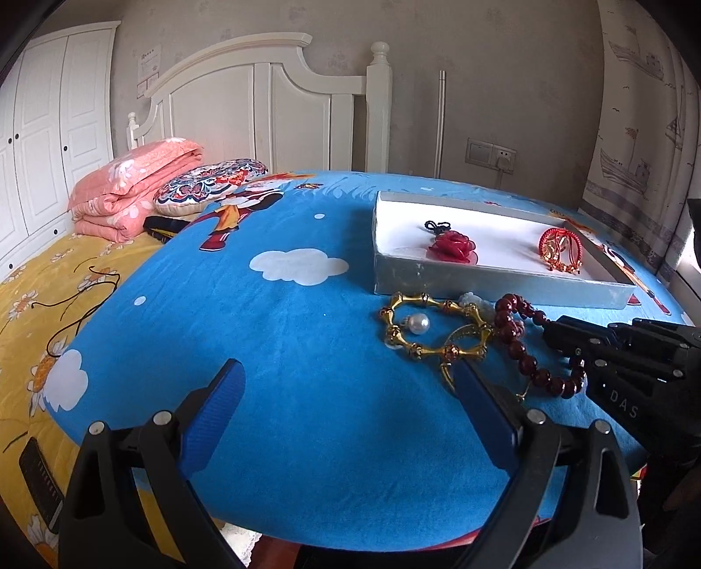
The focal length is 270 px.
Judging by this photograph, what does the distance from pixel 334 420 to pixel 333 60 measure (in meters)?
1.039

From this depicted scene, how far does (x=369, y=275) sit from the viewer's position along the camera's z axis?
8.74 inches

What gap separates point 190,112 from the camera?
2.920ft

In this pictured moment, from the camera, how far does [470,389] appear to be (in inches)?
3.64

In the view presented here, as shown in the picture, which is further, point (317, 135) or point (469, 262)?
point (317, 135)

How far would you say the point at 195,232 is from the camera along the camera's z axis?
0.298m

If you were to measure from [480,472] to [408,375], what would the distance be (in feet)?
0.220

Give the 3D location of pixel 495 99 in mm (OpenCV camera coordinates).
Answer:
(471, -610, 617)

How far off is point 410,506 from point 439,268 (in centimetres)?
14.7

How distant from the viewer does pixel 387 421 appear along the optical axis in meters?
0.119

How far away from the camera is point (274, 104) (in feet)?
2.626

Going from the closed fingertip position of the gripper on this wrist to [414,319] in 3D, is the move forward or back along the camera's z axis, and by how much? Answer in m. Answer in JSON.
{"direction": "forward", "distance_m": 0.034}

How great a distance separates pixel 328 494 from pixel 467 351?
102 millimetres

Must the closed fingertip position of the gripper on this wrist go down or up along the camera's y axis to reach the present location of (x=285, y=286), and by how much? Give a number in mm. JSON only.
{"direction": "up", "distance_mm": 36}

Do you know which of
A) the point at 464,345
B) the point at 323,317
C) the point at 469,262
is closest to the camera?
the point at 464,345

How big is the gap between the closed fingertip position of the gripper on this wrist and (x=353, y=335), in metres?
0.036

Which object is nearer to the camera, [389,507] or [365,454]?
[389,507]

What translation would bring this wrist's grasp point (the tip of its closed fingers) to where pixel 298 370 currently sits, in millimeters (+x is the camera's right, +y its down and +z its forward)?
(-28, 11, 13)

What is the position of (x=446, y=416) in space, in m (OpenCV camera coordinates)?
(0.049, 0.064, 0.119)

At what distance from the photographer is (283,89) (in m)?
0.759

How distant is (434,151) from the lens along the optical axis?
736 millimetres

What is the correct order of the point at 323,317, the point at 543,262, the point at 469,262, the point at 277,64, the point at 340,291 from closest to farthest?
the point at 323,317 → the point at 340,291 → the point at 469,262 → the point at 543,262 → the point at 277,64

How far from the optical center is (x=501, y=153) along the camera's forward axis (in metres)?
0.713

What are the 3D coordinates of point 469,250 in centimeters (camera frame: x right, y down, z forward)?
(10.8, -3.4, 22.6)

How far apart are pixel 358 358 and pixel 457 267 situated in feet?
0.303

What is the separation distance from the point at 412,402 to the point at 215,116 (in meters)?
1.246

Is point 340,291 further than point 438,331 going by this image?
Yes
